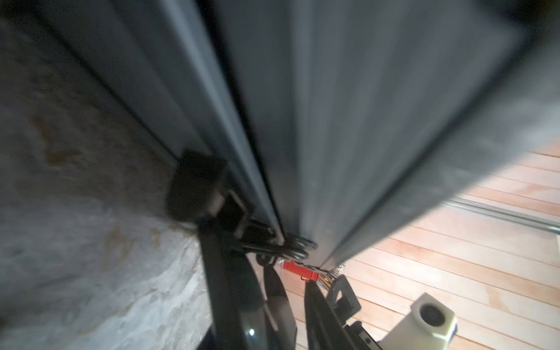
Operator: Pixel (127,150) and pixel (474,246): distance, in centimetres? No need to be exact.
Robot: Roughly 110 centimetres.
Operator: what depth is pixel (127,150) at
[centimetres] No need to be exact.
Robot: Estimated at 7 centimetres.
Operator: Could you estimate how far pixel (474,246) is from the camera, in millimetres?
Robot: Depth: 758 millimetres.
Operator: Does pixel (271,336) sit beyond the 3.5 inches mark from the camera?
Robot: No.
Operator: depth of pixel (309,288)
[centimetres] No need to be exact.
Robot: 9 centimetres.
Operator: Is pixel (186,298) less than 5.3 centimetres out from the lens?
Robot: No.
